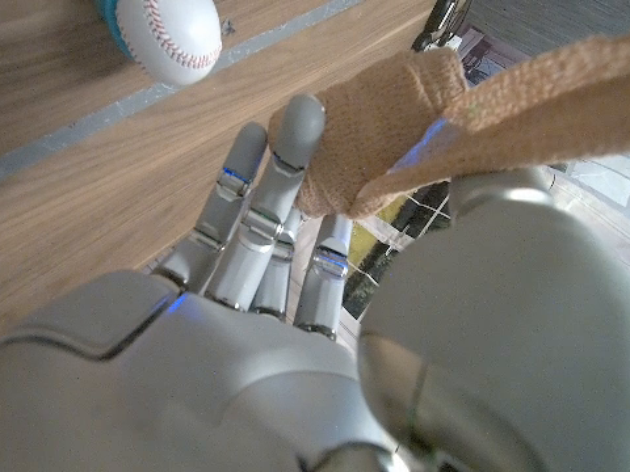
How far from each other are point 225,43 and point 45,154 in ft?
0.728

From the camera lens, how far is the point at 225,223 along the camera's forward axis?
10.9 centimetres

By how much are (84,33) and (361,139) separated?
0.268 m

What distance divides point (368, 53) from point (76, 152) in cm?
58.5

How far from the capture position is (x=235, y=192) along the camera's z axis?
0.113m

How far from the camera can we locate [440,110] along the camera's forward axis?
103 millimetres

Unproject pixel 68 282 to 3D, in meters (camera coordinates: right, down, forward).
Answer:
(-0.344, 0.060, 0.371)

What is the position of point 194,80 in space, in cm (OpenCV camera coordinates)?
(-9.8, -11.6, 23.1)

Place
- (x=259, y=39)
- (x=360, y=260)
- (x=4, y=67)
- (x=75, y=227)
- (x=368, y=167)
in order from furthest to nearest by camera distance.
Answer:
(x=360, y=260)
(x=259, y=39)
(x=75, y=227)
(x=4, y=67)
(x=368, y=167)

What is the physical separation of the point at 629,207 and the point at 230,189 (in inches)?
34.34

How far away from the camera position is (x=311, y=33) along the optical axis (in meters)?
0.458

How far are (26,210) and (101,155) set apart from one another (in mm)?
89

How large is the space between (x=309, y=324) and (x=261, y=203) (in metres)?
0.049

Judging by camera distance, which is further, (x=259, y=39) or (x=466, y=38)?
(x=466, y=38)

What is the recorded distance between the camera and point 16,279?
0.305 metres

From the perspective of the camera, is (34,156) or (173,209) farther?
(173,209)

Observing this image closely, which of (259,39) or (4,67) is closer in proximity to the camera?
(4,67)

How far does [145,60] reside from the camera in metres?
0.205

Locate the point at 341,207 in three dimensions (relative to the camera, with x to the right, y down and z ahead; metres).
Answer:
(0.010, -0.011, 0.123)

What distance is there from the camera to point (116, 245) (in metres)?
0.400

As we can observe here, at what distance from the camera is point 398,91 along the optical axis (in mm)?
106

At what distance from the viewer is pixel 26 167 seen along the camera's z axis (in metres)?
0.249

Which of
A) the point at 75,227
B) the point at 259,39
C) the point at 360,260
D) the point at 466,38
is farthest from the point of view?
the point at 466,38
